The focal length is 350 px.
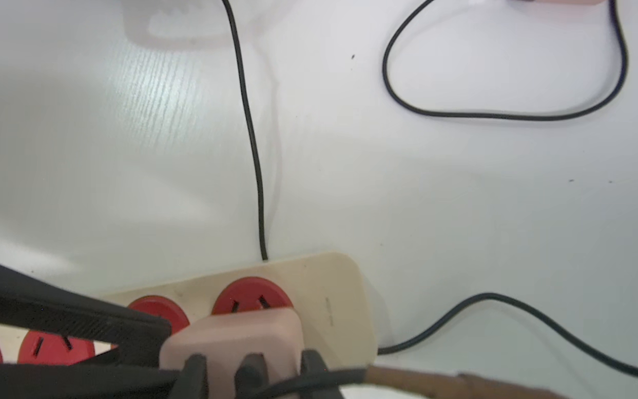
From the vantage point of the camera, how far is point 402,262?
182 mm

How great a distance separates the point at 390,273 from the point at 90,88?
19.3 cm

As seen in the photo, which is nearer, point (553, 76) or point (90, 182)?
point (90, 182)

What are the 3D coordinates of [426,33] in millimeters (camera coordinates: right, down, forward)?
(56, -85, 200)

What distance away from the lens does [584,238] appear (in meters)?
0.192

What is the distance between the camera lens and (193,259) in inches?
6.80

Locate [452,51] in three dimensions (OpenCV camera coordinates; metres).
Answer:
(0.069, -0.075, 0.199)

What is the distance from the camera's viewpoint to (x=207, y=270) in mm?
173

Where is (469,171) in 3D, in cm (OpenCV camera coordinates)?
(7.2, -1.4, 19.1)

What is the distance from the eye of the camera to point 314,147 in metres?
0.186

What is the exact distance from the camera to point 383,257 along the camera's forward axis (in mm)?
182

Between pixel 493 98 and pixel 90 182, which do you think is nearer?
pixel 90 182

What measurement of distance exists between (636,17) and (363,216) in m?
0.171

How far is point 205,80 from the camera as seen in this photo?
18.6 centimetres

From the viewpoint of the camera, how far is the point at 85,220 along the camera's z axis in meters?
0.171

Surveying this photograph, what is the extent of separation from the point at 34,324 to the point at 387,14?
0.209 m

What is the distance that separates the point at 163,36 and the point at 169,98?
0.038 m

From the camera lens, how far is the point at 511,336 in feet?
0.599

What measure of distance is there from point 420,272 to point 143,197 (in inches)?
5.76

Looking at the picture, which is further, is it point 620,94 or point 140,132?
point 620,94

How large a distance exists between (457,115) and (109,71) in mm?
196
